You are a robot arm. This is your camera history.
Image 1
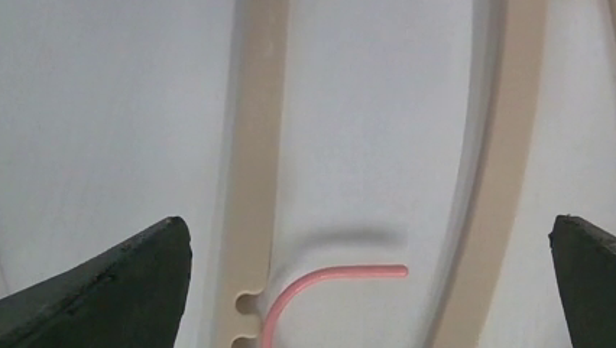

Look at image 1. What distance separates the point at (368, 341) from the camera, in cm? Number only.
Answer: 22.4
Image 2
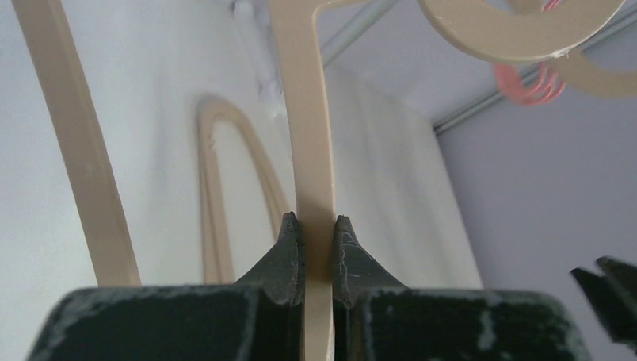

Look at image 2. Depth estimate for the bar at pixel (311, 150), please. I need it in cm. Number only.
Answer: 12.7
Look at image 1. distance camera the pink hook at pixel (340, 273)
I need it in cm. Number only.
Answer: 22.6
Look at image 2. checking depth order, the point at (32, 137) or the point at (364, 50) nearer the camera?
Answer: point at (32, 137)
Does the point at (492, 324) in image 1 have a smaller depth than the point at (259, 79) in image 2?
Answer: Yes
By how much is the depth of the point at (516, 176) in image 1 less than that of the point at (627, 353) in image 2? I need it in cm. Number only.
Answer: 37.8
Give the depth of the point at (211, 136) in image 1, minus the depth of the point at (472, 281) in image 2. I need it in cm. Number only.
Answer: -52.0
